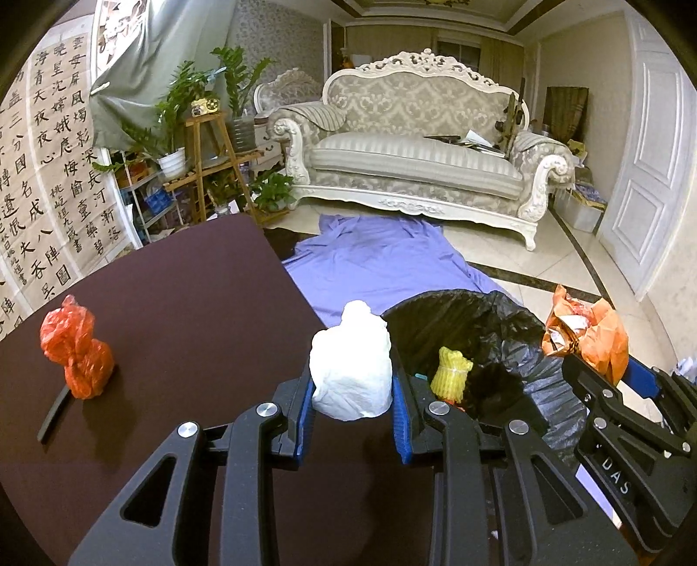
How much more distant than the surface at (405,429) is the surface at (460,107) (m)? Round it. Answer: 1.4m
